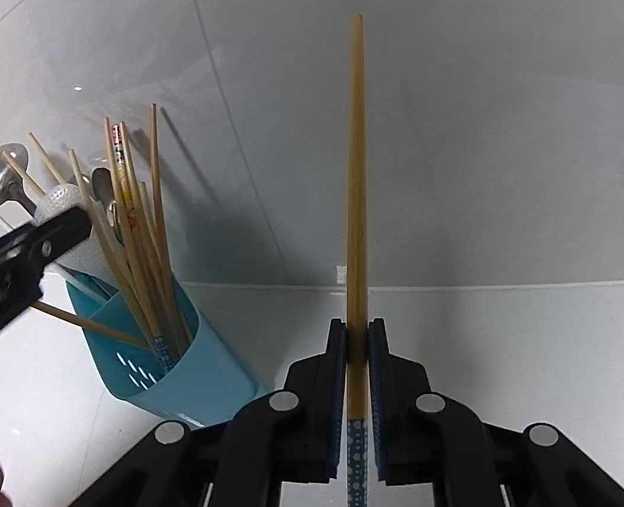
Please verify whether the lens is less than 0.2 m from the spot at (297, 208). No
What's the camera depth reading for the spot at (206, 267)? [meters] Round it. 0.37 m
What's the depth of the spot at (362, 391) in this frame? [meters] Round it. 0.12 m
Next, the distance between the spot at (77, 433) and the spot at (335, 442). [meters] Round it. 0.38 m
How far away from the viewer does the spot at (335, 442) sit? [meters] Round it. 0.07 m
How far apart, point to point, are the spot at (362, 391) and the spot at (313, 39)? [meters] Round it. 0.18 m
